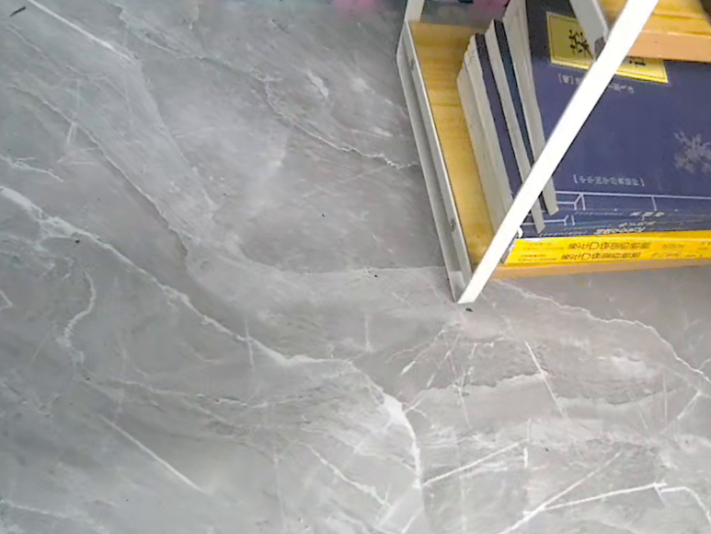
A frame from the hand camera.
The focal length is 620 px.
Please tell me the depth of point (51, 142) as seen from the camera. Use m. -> 0.406 metres.
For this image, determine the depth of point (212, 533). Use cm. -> 31.3 centimetres.
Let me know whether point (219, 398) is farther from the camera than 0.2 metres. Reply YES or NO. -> YES.
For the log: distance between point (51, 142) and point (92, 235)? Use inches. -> 2.6 inches.
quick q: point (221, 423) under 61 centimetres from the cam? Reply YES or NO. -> YES.
